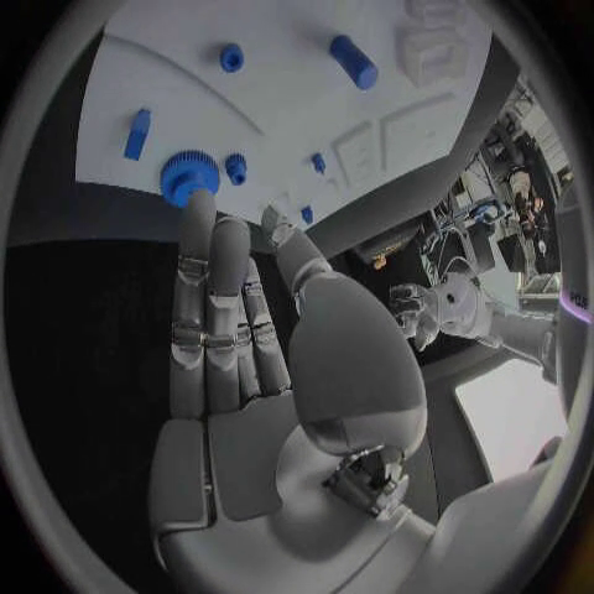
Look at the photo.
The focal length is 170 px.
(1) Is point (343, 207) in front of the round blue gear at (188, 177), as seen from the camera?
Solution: No.
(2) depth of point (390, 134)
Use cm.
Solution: Approx. 15.4 cm.
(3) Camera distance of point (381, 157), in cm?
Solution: Approx. 19.4 cm.
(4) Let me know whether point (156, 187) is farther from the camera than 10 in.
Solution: No.
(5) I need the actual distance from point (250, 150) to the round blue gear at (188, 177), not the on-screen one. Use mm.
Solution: Approx. 64 mm.
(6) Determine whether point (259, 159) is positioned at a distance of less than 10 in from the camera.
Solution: Yes.
